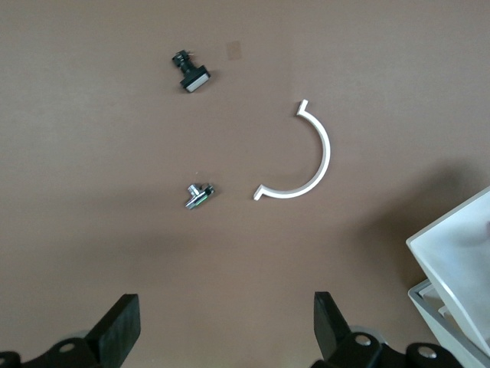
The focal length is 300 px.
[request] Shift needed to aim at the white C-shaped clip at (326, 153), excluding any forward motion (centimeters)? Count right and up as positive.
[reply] 15.0, 9.0
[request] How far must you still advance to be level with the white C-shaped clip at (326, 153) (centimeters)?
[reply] 37.0
